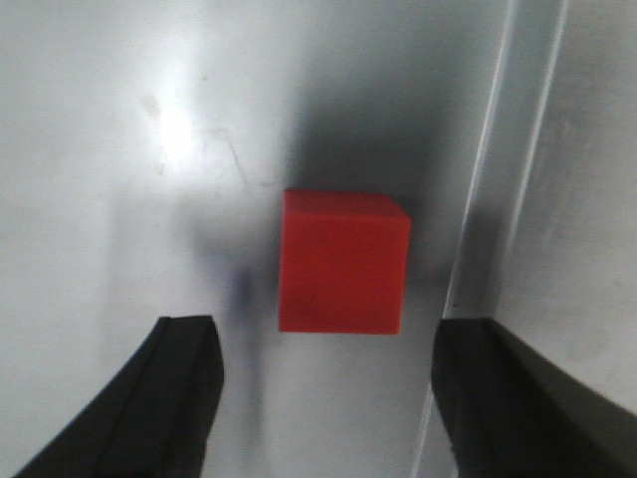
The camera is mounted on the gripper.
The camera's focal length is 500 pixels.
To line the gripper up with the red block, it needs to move 8 millimeters to the right.
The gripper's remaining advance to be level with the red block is 19 millimeters.
